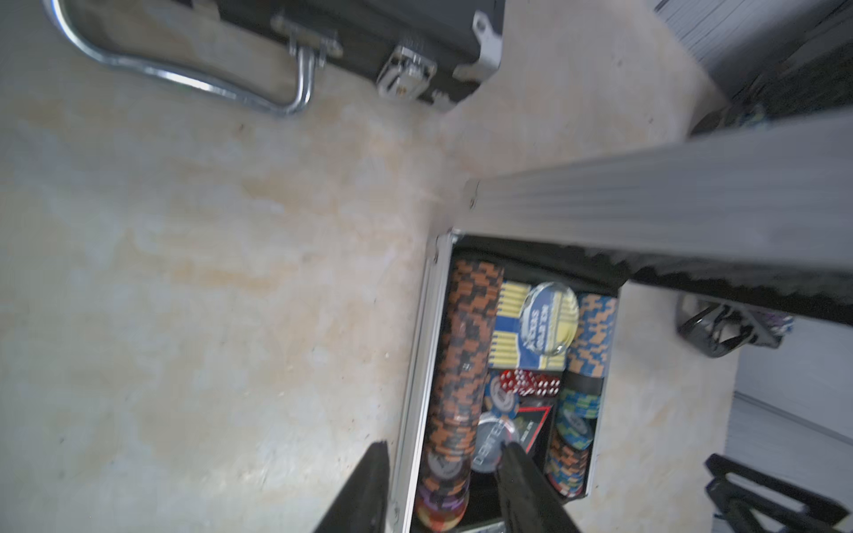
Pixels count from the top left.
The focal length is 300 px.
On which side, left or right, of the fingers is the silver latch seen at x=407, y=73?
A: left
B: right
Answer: A
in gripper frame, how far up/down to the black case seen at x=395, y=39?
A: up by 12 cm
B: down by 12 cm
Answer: A
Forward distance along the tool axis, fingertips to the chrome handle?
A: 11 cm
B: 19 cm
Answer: A
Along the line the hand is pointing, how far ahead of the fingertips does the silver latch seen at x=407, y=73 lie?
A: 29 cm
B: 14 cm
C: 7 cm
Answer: B
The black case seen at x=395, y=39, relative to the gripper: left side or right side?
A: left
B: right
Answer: A
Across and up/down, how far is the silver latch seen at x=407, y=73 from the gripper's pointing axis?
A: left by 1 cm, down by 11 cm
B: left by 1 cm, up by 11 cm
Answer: B
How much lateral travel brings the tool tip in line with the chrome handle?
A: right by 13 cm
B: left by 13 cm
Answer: B
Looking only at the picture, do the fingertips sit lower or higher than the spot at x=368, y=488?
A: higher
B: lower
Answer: A
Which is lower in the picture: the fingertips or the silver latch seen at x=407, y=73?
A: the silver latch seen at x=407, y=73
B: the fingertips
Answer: B
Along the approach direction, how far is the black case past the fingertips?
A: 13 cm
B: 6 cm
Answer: A
